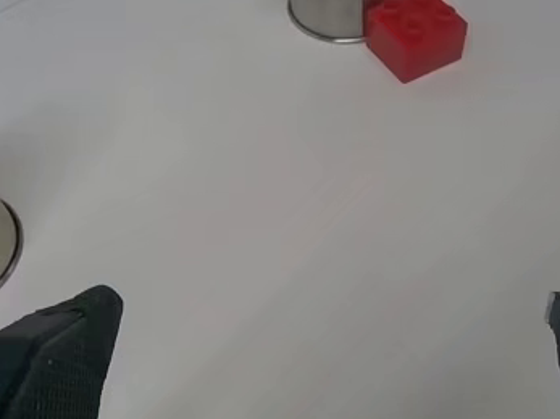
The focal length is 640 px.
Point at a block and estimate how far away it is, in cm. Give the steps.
Location: (415, 33)
Endpoints: (372, 52), (458, 14)
Span in the image = √((458 - 372)² + (52 - 14)²) = 94 px
True span ≈ 3.9 cm
Depth = focal length × true span / span in the image = 640 × 3.9 / 94 = 26.6 cm
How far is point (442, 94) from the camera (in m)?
0.271
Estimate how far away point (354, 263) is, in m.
0.231
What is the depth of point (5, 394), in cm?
6.6
